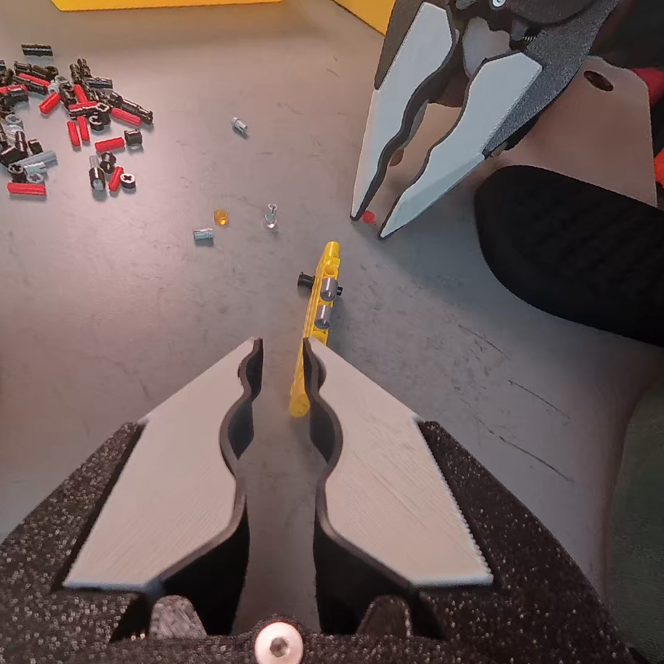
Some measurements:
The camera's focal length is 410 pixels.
The surface at (269, 314) appears at a camera distance of 20.8 cm.
Between the surface at (133, 325) and the surface at (435, 358), the lens is nearest to the surface at (133, 325).
The camera is separated from the surface at (324, 99) by 33.4 cm.
